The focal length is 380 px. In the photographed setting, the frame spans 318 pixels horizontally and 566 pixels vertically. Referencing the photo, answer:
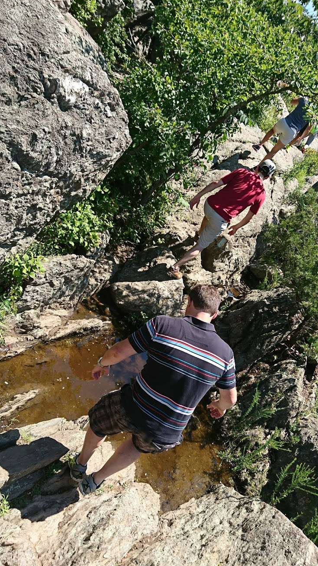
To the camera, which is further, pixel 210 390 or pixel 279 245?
pixel 279 245

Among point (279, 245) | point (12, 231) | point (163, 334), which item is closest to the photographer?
point (163, 334)

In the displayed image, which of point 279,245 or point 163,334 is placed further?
point 279,245

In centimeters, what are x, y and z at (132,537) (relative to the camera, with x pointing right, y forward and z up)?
(-24, 330, -221)

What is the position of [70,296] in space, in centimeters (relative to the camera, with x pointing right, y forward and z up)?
(-137, 583, -21)

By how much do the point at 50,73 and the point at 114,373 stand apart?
3.77 metres

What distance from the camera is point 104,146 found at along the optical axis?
15.6 ft

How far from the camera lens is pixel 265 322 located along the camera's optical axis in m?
6.49

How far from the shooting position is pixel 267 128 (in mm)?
12031

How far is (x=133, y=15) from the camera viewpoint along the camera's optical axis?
7.48 metres

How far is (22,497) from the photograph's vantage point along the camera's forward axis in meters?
3.25

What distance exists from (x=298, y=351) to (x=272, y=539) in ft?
11.7

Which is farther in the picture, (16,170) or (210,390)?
(210,390)

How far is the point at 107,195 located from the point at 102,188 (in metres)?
0.14

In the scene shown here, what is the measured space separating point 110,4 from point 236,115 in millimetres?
2586

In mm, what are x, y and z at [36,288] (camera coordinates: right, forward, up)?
(-1689, 5145, -68)

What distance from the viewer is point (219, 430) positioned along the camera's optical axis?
18.0 ft

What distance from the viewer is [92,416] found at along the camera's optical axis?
11.0ft

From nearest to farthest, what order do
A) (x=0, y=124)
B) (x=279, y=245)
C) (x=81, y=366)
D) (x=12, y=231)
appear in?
1. (x=0, y=124)
2. (x=12, y=231)
3. (x=81, y=366)
4. (x=279, y=245)

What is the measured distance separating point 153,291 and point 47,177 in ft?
8.60

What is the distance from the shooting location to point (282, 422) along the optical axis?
17.5 feet

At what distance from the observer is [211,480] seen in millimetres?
4770

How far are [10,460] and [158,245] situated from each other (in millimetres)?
4445
